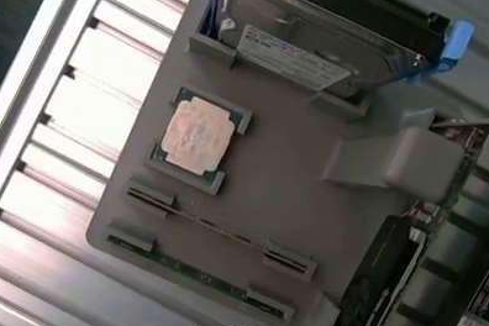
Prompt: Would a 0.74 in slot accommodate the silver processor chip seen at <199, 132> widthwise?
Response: nope

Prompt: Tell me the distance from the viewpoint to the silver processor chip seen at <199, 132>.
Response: Approximately 342 mm.

